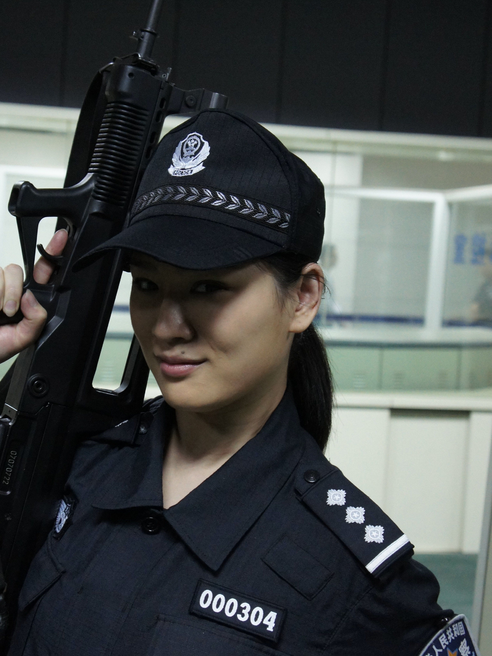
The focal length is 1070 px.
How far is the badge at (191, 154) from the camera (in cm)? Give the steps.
Opposite edges: (189, 133), (189, 175)
Real span ≈ 3.7 cm
Apparent span = 175 − 133 = 42 px
Depth = focal length × real span / apparent span = 1070 × 3.7 / 42 = 94.3 cm
